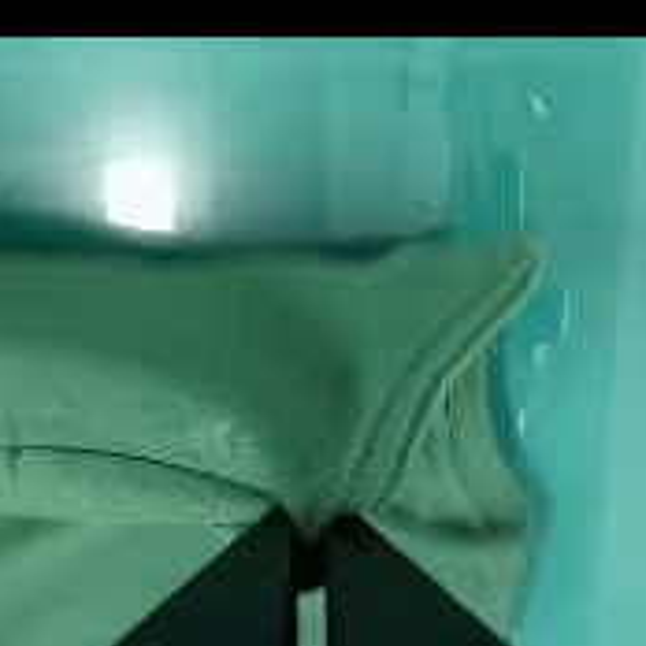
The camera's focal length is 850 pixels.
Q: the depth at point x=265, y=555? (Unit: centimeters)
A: Around 13.4 cm.
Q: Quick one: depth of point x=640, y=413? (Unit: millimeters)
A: Around 355 mm.
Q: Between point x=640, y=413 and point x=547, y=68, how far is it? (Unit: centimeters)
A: Around 14.1 cm.
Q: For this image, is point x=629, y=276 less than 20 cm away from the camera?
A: Nope.
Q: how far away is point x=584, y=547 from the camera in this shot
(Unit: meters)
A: Around 0.366 m.
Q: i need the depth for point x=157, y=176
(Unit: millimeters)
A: Around 332 mm.
